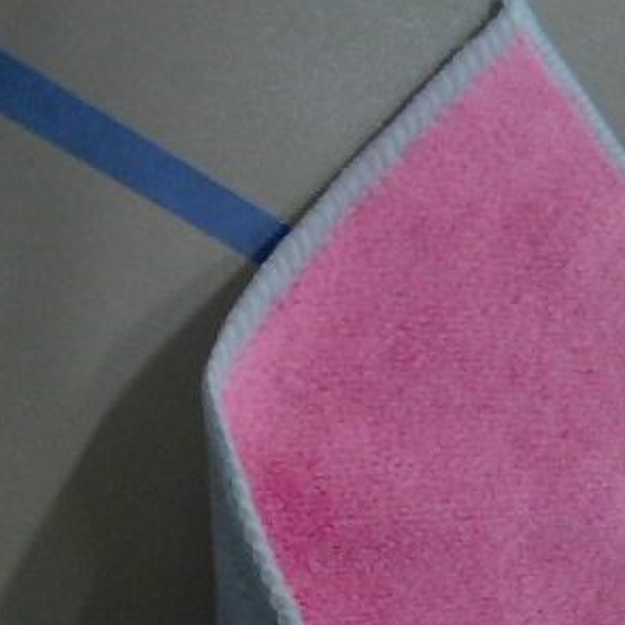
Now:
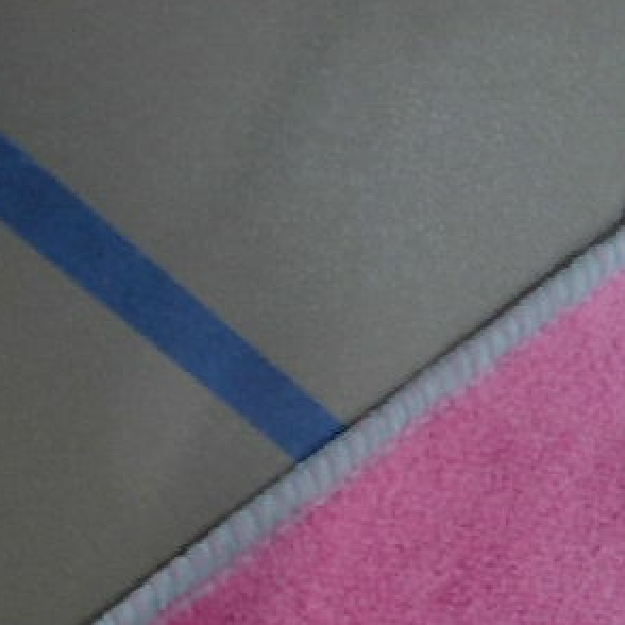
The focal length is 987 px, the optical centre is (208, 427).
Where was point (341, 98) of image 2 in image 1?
out of view
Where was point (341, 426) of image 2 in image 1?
[283, 225]
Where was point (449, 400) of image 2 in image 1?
[368, 191]
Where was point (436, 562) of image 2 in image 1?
[382, 327]
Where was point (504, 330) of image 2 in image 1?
[404, 125]
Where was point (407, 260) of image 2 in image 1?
[311, 77]
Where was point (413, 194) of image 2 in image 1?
[306, 20]
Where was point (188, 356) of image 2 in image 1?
[143, 184]
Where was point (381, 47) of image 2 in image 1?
out of view
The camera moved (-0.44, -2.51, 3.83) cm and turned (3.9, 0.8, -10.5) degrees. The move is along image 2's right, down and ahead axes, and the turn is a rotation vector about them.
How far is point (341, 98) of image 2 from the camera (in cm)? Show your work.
In image 1: out of view, so can't triangulate
Depth ≈ 16.4 cm
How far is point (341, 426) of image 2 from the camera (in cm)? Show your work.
In image 1: (283, 225)
Lens distortion: small
With the camera's turn undone = (283, 225) rotated by (-3.9, -0.8, 10.5) degrees = (297, 309)
Parallax in y = 309 - 426 = -117 px
Pixels from centre = 309 - 427 = -118 px
Depth = (focal length × move down - pixels from centre × move ahead) / parallax = (987 × (-2.51) - (-118) × 3.83) / (-117) = (-2477.37 - (-451.94)) / (-117) = -2025.43 / (-117) = 17.3 cm
